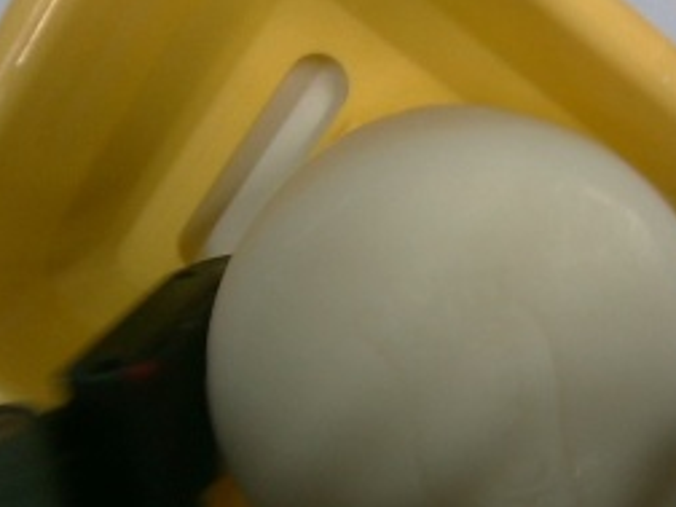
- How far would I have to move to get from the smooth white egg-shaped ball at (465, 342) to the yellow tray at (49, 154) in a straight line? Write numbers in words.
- Seven centimetres
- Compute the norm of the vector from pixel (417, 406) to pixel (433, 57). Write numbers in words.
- Six centimetres
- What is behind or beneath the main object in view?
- A yellow plastic container with a slot in it is behind the object.
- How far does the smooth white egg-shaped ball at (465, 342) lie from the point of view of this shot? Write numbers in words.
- Seven centimetres
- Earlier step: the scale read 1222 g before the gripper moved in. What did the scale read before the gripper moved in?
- 1222 g
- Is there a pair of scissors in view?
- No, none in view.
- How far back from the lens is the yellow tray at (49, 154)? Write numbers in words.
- Nine centimetres
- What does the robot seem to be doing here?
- It seems to be picking up or putting down a smooth, pale, rounded object at a yellow container.
